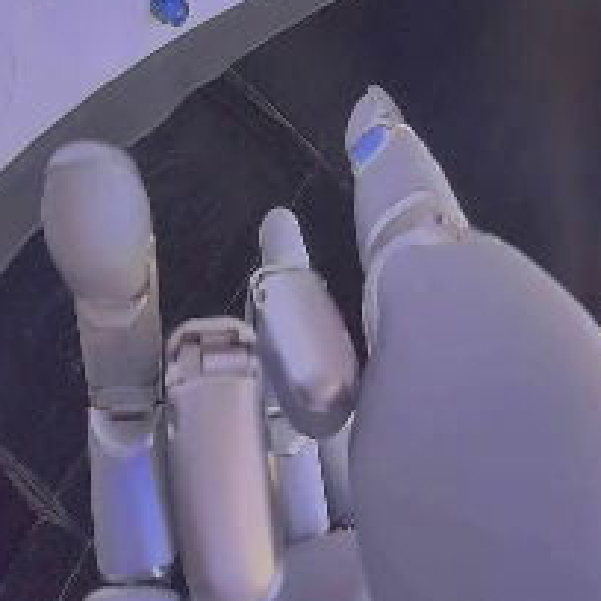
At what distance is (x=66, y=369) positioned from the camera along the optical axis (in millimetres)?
673

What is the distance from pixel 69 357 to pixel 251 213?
42.9 centimetres

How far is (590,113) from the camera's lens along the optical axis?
78.8 cm

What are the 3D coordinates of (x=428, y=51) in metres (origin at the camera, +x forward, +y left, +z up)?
(0.856, -0.294, 0.490)

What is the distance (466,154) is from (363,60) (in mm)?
331

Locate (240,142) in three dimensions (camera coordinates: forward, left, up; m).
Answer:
(0.863, 0.140, 0.277)

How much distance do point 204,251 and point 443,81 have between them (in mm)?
650

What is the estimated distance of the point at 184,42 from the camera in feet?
0.99

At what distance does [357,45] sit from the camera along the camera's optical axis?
89.1cm

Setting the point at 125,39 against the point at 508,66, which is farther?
the point at 508,66

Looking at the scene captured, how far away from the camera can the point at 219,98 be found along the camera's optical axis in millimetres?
862

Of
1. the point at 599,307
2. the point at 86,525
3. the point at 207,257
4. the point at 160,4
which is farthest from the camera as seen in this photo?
the point at 599,307

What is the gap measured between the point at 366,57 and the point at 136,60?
774 millimetres

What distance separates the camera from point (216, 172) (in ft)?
2.72

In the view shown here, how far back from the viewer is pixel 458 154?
94.4 centimetres

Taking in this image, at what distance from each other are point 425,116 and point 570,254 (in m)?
0.54

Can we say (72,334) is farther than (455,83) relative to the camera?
No

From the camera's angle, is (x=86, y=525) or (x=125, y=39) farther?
(x=86, y=525)

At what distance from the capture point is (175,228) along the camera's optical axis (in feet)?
2.60

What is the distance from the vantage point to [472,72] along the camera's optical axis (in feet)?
2.78

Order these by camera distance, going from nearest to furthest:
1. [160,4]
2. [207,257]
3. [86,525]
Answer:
1. [160,4]
2. [86,525]
3. [207,257]

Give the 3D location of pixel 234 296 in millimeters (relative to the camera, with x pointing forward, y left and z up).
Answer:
(805, 134, 7)

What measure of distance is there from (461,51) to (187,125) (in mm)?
654
